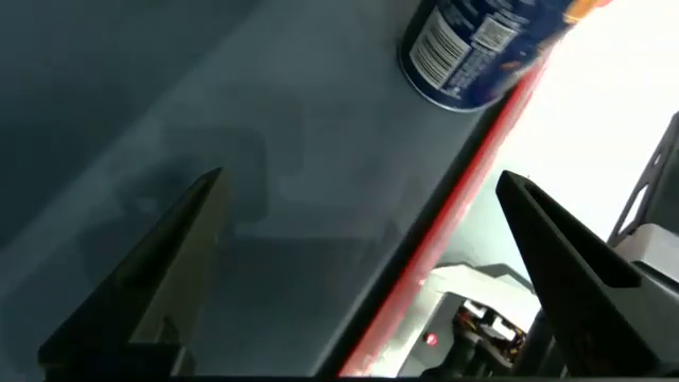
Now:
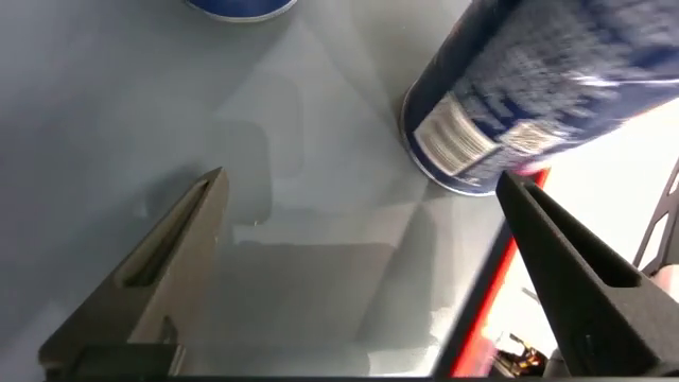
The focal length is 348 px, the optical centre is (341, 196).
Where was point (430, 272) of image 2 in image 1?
[416, 170]
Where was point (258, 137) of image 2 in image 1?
[281, 58]
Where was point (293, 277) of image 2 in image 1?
[304, 165]
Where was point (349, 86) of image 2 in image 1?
[359, 24]
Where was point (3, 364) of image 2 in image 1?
[75, 207]
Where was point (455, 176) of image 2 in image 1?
[441, 89]
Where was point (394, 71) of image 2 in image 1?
[397, 15]
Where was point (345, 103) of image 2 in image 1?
[355, 37]
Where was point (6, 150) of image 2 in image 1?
[79, 51]
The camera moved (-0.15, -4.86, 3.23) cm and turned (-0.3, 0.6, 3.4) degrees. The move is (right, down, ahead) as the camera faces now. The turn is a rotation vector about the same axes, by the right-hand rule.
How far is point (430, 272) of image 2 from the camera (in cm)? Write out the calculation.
Same point in image 1: (416, 170)
Lens distortion: small
With the camera's turn undone = (416, 170) rotated by (0.3, -0.6, -3.4) degrees = (411, 164)
Disparity in y = 164 - 272 = -108 px
Pixels from centre = 164 - 196 = -32 px
Depth = (focal length * move down - pixels from centre * move ahead) / disparity = (348 * (-4.86) - (-32) * 3.23) / (-108) = (-1691.28 - (-103.36)) / (-108) = -1587.92 / (-108) = 14.7 cm
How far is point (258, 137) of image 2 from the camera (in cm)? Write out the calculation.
Same point in image 1: (281, 58)
Lens distortion: small
With the camera's turn undone = (281, 58) rotated by (0.3, -0.6, -3.4) degrees = (269, 60)
Disparity in y = 60 - 137 = -77 px
Pixels from centre = 60 - 196 = -136 px
Depth = (focal length * move down - pixels from centre * move ahead) / disparity = (348 * (-4.86) - (-136) * 3.23) / (-77) = (-1691.28 - (-439.28)) / (-77) = -1252 / (-77) = 16.3 cm
